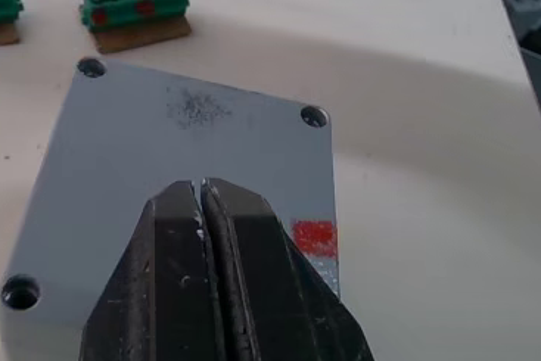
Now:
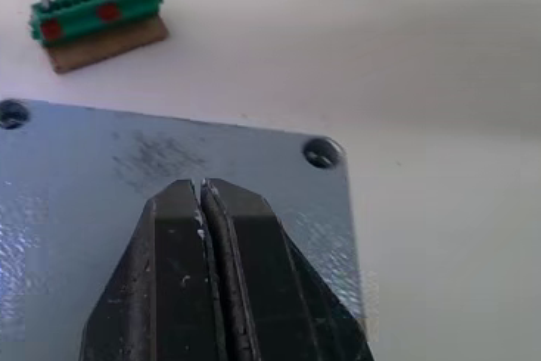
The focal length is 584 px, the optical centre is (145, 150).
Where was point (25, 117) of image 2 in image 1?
[103, 71]
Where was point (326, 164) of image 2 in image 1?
[317, 125]
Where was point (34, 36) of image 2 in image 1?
[84, 21]
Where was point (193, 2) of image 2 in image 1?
[213, 8]
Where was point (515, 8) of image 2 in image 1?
[476, 40]
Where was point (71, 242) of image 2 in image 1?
[134, 156]
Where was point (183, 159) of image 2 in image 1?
[217, 110]
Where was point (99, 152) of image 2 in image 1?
[153, 100]
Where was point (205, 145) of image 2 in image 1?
[229, 103]
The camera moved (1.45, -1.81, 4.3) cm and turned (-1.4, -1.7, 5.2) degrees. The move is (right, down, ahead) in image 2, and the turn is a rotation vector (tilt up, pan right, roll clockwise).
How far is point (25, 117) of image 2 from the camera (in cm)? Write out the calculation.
In image 1: (103, 71)
Lens distortion: small
With the camera's turn undone = (103, 71) rotated by (1.4, 1.7, -5.2) degrees = (113, 60)
Parallax in x = 113 - 25 = 88 px
Pixels from centre = 113 - 145 = -32 px
Depth = (focal length · move right - pixels from centre · move ahead) / parallax = (584 · 1.45 - (-32) · 4.3) / 88 = (846.8 - (-137.6)) / 88 = 984.4 / 88 = 11.2 cm
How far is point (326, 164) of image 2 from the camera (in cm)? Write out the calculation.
In image 1: (317, 125)
Lens distortion: small
With the camera's turn undone = (317, 125) rotated by (1.4, 1.7, -5.2) degrees = (333, 94)
Parallax in y = 94 - 164 = -70 px
Pixels from centre = 94 - 150 = -56 px
Depth = (focal length · move down - pixels from centre · move ahead) / parallax = (584 · (-1.81) - (-56) · 4.3) / (-70) = (-1057.04 - (-240.8)) / (-70) = -816.24 / (-70) = 11.7 cm
